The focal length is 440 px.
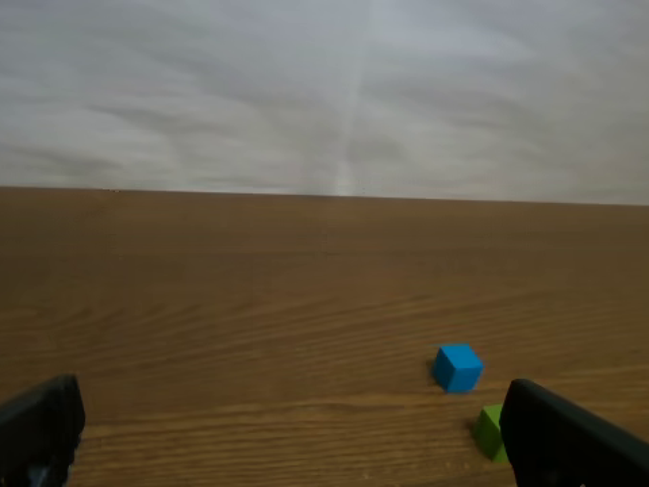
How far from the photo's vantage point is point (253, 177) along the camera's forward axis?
64.1cm

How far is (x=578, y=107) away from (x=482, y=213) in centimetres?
22.7

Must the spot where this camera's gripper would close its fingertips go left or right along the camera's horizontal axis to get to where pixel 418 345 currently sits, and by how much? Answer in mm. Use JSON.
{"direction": "right", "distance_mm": 94}

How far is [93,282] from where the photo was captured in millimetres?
403

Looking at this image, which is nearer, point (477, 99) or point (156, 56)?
point (156, 56)

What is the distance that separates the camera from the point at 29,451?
0.253ft

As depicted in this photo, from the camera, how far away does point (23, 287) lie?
0.377 m

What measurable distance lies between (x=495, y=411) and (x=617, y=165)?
2.280 ft

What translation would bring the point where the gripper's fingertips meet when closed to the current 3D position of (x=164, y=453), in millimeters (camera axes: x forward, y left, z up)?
(172, 94, -98)

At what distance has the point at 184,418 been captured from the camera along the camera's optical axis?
0.963ft

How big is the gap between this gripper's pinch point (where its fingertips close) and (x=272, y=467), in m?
0.210

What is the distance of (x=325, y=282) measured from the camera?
47.5 centimetres

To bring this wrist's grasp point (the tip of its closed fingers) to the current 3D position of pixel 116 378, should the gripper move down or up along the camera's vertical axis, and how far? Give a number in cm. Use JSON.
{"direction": "down", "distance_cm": 6.4}

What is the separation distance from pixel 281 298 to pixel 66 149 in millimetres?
360

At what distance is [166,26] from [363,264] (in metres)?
0.370

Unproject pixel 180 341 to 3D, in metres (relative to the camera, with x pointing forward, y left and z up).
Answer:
(0.357, 0.120, -0.082)

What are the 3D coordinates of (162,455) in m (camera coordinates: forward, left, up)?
(0.268, 0.102, -0.134)

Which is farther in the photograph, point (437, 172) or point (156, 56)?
point (437, 172)

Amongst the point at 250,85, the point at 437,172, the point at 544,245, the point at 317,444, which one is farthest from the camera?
the point at 437,172

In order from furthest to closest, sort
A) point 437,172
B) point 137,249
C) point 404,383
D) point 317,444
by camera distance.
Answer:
point 437,172
point 137,249
point 404,383
point 317,444

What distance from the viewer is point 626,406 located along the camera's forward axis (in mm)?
389

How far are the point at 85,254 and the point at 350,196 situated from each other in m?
0.401

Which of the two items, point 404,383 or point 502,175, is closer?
point 404,383

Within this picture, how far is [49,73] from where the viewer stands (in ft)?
1.633

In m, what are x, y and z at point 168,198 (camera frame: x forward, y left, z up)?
(0.587, 0.215, 0.062)

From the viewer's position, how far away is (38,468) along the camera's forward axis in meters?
0.081

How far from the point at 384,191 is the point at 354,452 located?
18.96 inches
